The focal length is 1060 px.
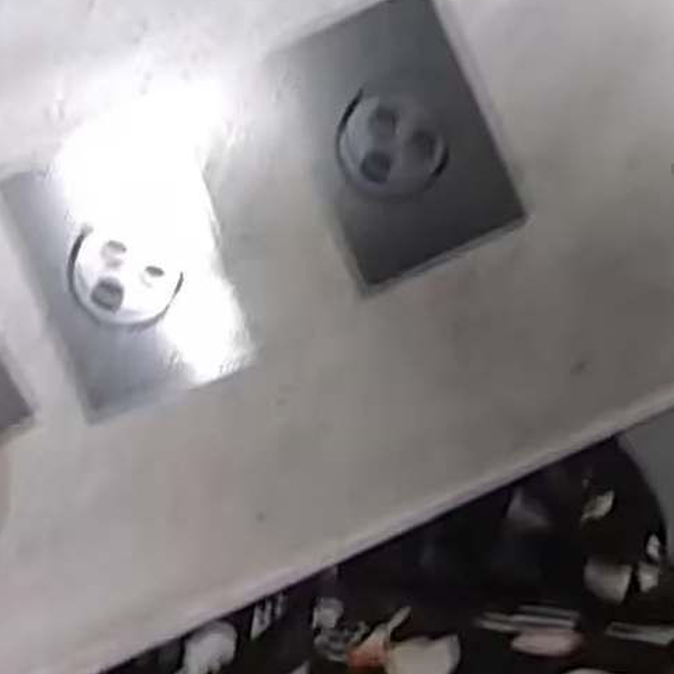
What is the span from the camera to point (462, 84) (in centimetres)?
35.2

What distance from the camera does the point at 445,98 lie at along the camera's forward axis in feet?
1.158

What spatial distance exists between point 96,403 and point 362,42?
0.492 feet

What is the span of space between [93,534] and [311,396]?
0.088 m

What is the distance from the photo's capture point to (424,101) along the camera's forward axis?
1.158ft

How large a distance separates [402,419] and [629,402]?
0.078 metres

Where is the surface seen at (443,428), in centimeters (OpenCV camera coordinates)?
(3.6, 3.2, 37.1)

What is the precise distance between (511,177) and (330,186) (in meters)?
0.061

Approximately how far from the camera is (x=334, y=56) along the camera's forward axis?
34.8 centimetres

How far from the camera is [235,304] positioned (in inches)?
14.02

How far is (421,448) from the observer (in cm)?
37.1

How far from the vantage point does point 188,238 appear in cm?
35.0

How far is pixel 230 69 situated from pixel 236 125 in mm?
18

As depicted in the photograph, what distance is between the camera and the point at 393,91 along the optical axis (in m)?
0.352

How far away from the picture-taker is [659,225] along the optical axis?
1.194ft

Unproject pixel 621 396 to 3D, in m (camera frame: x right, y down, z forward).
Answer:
(0.097, 0.020, 0.371)

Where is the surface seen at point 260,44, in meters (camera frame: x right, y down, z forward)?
(-0.025, -0.096, 0.344)

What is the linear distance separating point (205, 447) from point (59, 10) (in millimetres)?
153
